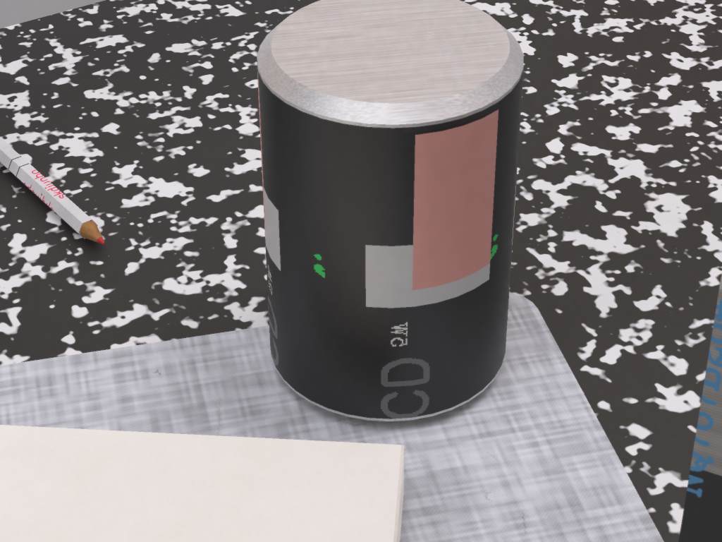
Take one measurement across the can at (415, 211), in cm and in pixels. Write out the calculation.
Physical size ≈ 7.2 cm
Opposite edges: (264, 211), (514, 211)
Apparent size = 514 - 264 = 250 px
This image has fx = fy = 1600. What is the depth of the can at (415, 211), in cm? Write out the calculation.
Distance from the camera = focal length * physical size / apparent size = 1600 * 7.2 / 250 = 46.1 cm
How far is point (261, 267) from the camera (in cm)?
54.7
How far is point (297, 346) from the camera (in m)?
0.472
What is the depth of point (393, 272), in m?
0.441
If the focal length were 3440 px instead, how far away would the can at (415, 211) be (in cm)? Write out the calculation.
Distance from the camera = focal length * physical size / apparent size = 3440 * 7.2 / 250 = 99.1 cm
